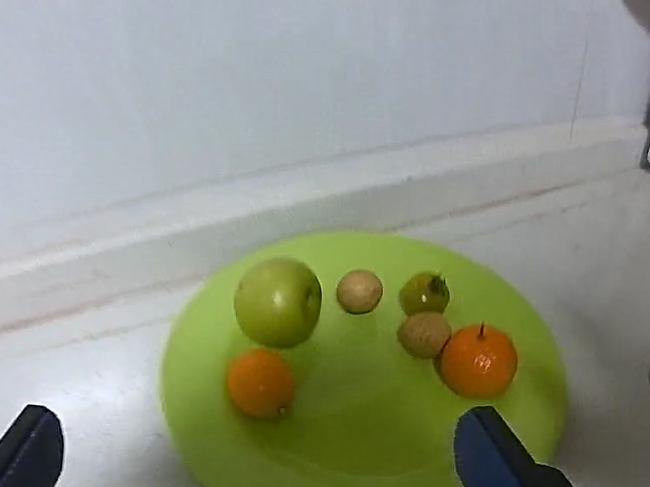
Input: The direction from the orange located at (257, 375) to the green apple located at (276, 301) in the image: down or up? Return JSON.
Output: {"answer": "up"}
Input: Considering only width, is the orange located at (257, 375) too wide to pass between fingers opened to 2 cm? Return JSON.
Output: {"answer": true}
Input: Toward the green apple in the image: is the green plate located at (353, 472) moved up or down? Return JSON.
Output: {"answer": "up"}
